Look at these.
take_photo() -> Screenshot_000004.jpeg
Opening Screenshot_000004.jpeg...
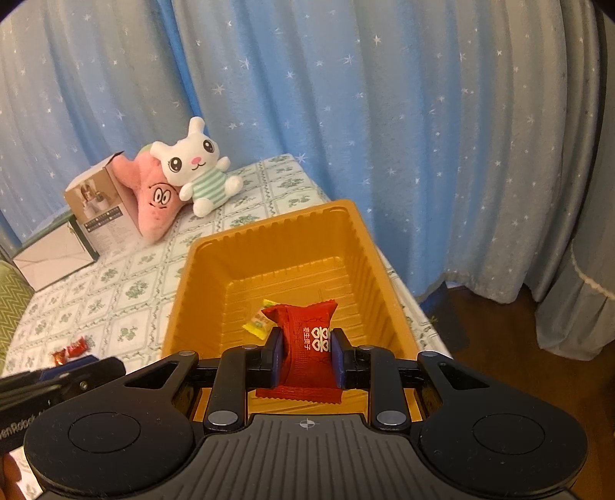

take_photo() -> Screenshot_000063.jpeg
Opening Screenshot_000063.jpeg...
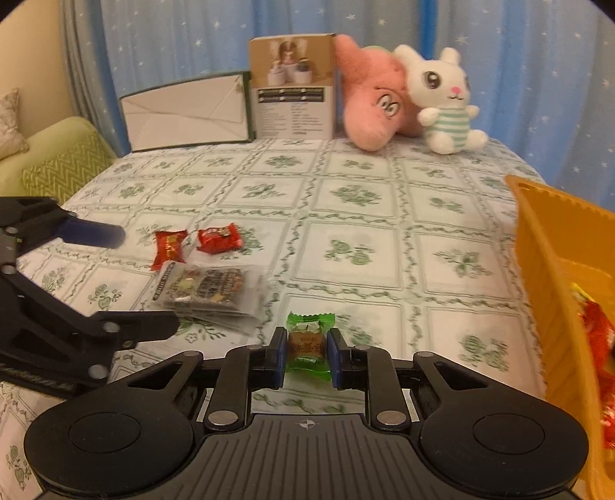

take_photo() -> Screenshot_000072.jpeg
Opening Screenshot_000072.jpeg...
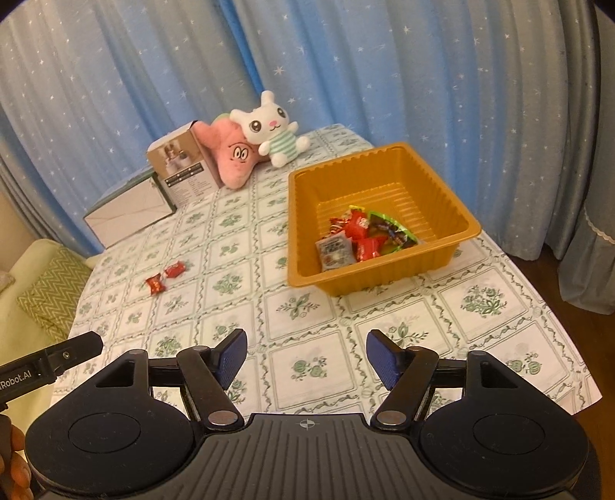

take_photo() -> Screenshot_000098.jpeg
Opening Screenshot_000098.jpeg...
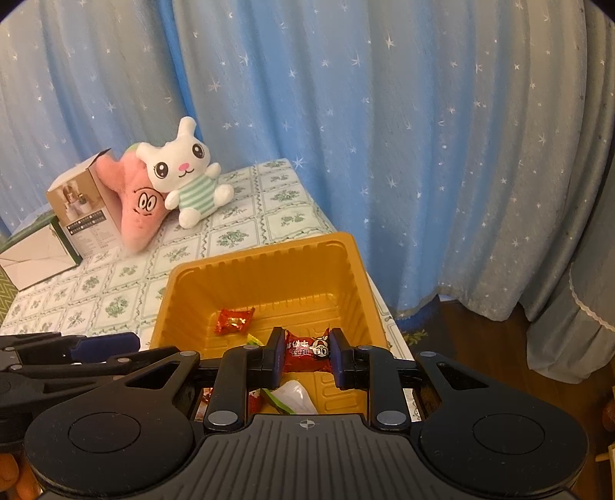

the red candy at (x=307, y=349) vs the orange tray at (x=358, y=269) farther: The orange tray.
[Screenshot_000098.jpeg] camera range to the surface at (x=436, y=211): 32 in.
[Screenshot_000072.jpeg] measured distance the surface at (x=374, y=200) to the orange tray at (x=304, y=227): 6 in.
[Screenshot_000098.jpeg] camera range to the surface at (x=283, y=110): 24 in.
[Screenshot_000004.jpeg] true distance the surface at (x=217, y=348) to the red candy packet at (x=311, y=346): 8 in.
